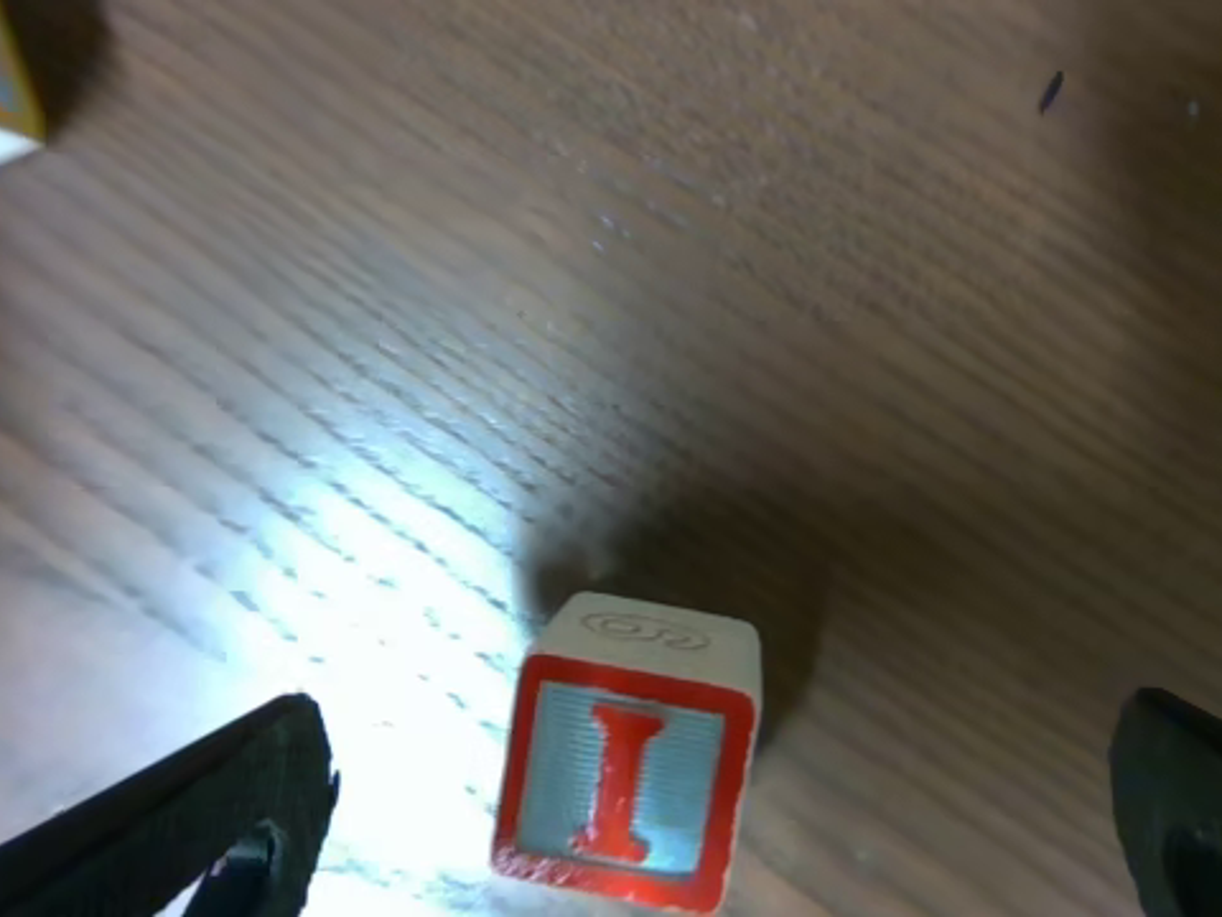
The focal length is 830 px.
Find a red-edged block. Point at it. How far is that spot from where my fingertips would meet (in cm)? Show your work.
Where the fingertips would meet: at (705, 758), depth ≈ 9.5 cm
Red-edged block: at (640, 686), depth ≈ 10.0 cm
Forward = object depth - fingertip depth = 10.0 - 9.5 = 0.5 cm
Right of the fingertips ≈ -0.8 cm
Down from the fingertips ≈ -0.7 cm
Distance = √(forward² + right² + down²) = √(0.5² + (-0.8)² + (-0.7)²) = 1.2 cm
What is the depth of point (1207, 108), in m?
0.12
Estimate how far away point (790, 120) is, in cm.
12.3
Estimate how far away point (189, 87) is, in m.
0.13
